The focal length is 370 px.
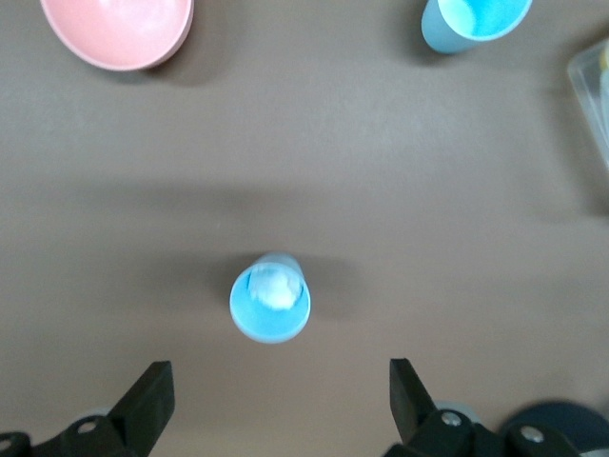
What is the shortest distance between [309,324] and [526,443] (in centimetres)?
35.2

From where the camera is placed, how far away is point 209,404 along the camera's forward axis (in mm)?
459

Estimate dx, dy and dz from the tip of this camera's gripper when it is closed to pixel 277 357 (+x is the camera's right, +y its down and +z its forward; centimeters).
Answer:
(-2.5, 9.4, 28.1)

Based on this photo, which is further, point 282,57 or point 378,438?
point 378,438

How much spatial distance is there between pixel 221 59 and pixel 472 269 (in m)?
0.357

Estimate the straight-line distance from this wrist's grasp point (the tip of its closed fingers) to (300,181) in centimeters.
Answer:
26.3

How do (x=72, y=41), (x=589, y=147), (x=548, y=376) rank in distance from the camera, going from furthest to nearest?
1. (x=548, y=376)
2. (x=589, y=147)
3. (x=72, y=41)

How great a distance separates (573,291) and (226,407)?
436 millimetres

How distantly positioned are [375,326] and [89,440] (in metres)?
0.368

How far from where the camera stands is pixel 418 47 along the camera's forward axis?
0.373 m

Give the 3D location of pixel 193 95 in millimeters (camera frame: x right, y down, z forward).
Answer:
(-119, -141, 386)

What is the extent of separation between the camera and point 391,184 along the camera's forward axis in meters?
0.400

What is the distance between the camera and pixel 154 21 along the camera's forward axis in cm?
36.0

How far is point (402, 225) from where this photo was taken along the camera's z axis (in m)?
0.408

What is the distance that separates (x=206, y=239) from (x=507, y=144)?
1.130ft

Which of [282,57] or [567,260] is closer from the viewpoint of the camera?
[282,57]

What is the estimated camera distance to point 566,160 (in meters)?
0.391

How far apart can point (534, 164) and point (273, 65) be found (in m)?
0.296

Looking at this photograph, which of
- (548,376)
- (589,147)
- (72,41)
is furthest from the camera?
(548,376)

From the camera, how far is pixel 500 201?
401mm

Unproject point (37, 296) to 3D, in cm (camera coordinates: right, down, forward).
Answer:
(-32.1, 7.9, 43.4)

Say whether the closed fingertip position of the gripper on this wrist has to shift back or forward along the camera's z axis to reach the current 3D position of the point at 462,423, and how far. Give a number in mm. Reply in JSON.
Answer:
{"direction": "back", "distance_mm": 63}

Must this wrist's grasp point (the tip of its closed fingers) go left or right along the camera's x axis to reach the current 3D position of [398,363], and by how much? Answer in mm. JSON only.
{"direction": "right", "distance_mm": 46}

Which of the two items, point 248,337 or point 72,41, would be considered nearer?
point 72,41

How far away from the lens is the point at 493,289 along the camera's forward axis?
1.383ft

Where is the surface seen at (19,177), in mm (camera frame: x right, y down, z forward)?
(-320, -59, 407)

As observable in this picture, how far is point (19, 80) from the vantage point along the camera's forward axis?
1.267 feet
